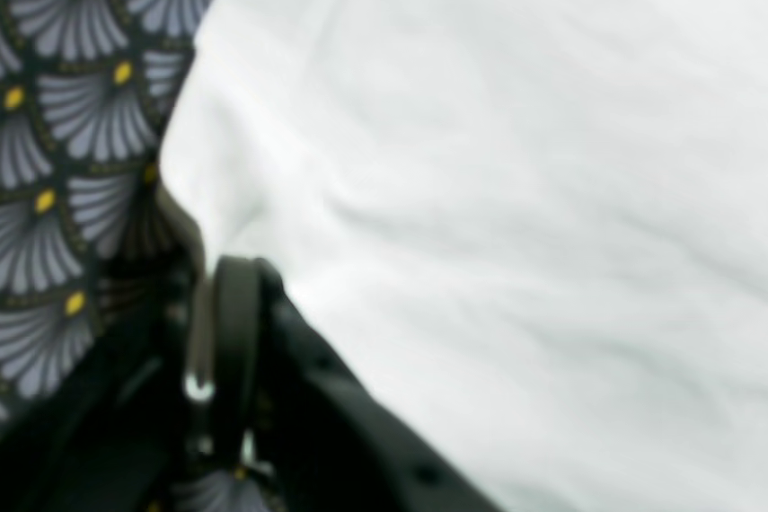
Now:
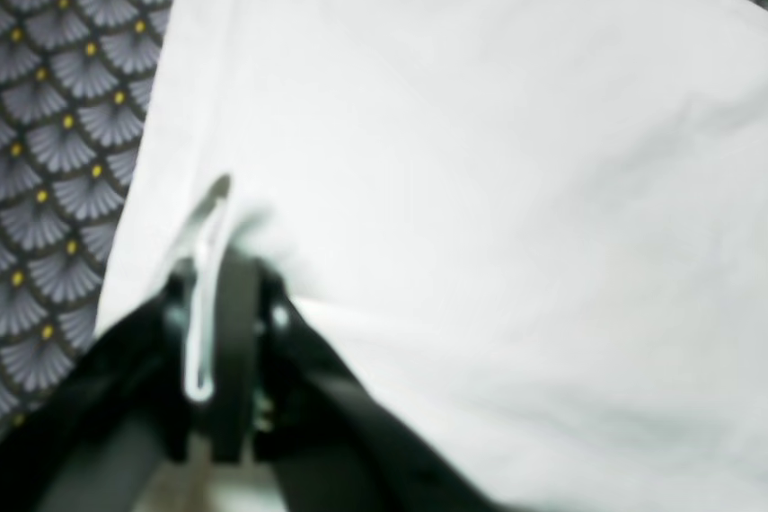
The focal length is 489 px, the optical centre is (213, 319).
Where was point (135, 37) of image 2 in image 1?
out of view
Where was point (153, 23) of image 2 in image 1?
out of view
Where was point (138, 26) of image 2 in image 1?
out of view
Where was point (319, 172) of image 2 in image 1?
out of view
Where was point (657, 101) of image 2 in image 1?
out of view
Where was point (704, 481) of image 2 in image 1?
out of view
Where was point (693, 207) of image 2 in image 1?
out of view
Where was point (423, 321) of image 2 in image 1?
out of view
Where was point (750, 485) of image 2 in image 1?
out of view
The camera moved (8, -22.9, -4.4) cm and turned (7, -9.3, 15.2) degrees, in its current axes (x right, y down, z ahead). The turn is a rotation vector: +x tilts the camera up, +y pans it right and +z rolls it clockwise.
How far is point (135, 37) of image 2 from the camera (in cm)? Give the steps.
Match in image 1: out of view, so can't triangulate
Depth by eye: about 23.6 cm
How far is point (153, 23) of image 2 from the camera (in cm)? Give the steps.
Match in image 1: out of view, so can't triangulate
Depth by eye: about 23.7 cm
